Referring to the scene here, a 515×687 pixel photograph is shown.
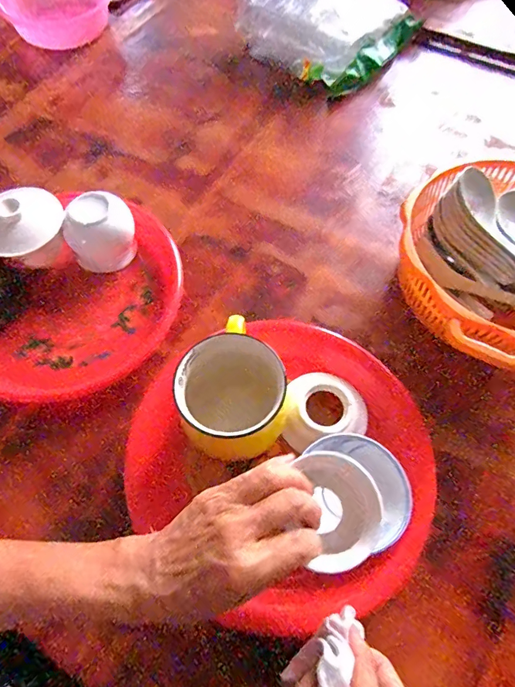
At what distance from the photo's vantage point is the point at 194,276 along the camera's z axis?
1.536ft

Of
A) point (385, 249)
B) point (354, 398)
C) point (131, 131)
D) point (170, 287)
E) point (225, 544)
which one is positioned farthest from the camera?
point (131, 131)

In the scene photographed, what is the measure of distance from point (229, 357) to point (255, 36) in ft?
1.784

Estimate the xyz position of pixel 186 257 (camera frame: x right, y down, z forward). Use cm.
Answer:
(-8.1, -9.6, 48.2)

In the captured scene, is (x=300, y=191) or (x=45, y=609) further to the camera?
(x=300, y=191)

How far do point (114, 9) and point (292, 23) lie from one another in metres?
0.311

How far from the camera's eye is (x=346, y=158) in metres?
0.571

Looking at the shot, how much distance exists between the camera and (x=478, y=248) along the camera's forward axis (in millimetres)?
434

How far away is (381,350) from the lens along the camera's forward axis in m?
0.449

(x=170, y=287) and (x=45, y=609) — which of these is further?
(x=170, y=287)

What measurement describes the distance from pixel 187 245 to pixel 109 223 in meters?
0.090

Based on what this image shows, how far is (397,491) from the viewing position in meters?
0.358

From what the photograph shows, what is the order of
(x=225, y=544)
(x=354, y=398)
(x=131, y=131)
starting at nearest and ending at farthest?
1. (x=225, y=544)
2. (x=354, y=398)
3. (x=131, y=131)

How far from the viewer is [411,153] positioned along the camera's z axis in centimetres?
57.3

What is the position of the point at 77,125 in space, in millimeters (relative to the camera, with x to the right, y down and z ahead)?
(-256, -310, 603)

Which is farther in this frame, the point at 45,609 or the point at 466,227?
the point at 466,227

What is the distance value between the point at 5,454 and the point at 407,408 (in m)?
0.394

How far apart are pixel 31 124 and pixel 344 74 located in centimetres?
44.3

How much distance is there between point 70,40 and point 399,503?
81.4 cm

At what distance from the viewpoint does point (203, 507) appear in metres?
0.276

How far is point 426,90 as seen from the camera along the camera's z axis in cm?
64.2

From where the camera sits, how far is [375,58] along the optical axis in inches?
25.06

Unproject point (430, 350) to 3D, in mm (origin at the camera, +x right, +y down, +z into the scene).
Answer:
(174, 8, 443)
